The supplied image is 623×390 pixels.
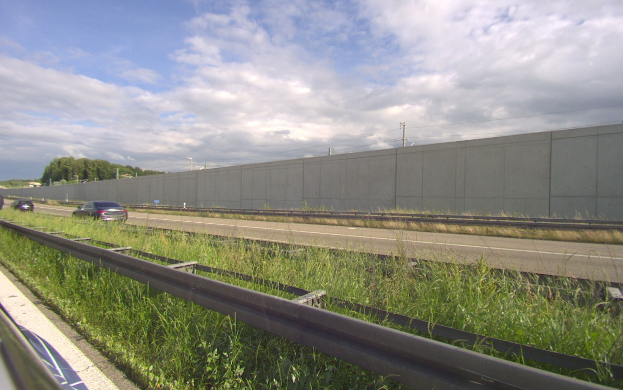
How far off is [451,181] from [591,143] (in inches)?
308

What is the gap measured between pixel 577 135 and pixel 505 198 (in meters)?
5.13

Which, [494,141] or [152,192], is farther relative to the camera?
[152,192]

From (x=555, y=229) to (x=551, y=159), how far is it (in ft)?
23.3

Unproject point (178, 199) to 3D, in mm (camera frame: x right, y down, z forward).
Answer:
(-19422, 752, 48945)

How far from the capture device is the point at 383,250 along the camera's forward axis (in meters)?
10.3

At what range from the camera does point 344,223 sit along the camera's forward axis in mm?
21983

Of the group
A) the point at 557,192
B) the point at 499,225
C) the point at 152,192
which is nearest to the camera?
the point at 499,225

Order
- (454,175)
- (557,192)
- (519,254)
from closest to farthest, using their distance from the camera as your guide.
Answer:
(519,254)
(557,192)
(454,175)

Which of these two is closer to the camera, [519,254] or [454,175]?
[519,254]

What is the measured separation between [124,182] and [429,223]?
61212mm

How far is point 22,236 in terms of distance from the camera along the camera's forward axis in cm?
878

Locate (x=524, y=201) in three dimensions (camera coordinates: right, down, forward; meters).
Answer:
(13.74, 0.45, 20.43)

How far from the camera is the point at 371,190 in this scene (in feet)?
90.2

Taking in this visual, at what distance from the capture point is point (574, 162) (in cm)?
1887

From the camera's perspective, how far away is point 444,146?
23663 millimetres

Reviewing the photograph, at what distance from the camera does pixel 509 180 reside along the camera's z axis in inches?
825

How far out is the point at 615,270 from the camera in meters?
7.26

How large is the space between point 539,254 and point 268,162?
2919cm

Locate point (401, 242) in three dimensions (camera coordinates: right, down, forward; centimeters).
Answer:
(363, 182, 1244)

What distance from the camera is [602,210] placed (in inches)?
710

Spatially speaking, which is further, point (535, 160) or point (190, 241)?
point (535, 160)

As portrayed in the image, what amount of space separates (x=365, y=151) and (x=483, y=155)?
9202 millimetres
